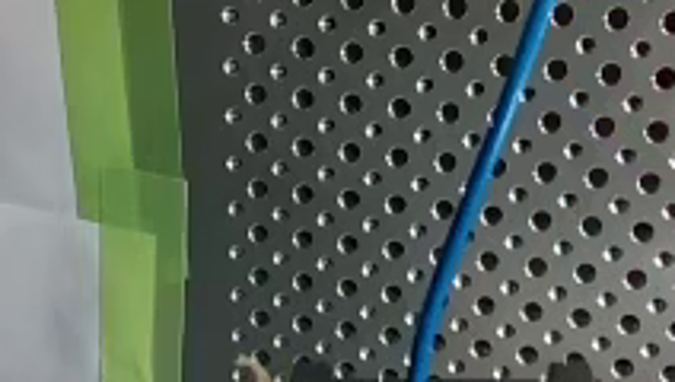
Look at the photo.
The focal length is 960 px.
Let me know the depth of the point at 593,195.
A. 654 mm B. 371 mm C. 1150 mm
B. 371 mm
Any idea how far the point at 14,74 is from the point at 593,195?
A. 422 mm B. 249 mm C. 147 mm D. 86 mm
B. 249 mm
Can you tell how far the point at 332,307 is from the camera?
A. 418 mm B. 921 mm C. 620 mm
A. 418 mm
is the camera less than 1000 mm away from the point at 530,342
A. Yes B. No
A. Yes
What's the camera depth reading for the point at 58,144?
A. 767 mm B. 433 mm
B. 433 mm
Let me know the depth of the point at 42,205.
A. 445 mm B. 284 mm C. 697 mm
A. 445 mm
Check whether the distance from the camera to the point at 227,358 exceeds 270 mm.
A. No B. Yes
B. Yes
